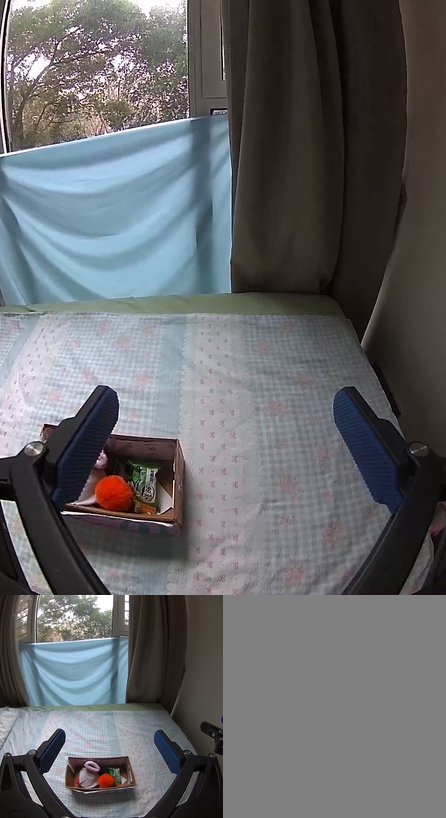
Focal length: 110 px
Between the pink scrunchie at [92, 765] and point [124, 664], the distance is 0.965 m.
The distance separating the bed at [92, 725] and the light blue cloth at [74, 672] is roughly 0.597 m.
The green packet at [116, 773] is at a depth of 0.463 m.
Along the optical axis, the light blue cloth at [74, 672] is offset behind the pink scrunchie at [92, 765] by 0.551 m.
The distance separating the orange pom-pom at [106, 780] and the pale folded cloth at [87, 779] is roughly 0.099 m.
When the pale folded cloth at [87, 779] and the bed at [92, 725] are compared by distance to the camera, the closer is the pale folded cloth.
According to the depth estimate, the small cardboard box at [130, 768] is 0.450 m from the camera.
